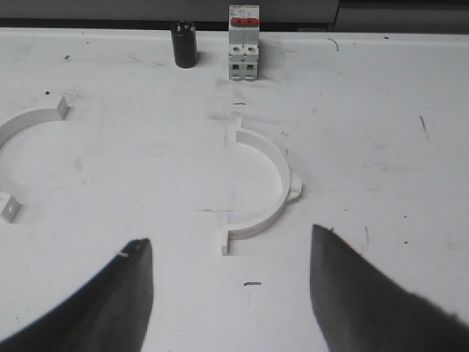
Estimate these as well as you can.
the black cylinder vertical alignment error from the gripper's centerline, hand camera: 4.5 cm up
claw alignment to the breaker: 1.4 cm to the right, 5.9 cm up
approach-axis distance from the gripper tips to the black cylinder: 40.0 cm
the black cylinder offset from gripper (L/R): 5.8 cm to the left
